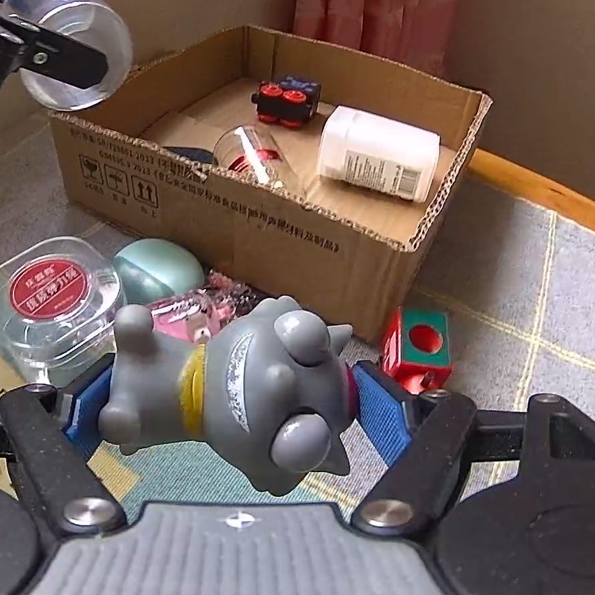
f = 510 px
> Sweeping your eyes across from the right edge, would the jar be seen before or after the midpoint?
after
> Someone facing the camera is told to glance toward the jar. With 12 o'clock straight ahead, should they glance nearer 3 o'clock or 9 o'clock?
3 o'clock
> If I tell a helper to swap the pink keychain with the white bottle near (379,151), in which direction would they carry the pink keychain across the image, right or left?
right
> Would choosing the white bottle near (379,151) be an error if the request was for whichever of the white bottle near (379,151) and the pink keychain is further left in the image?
yes
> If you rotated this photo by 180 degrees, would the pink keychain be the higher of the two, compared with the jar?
yes
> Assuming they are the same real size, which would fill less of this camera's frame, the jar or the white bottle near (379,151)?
the white bottle
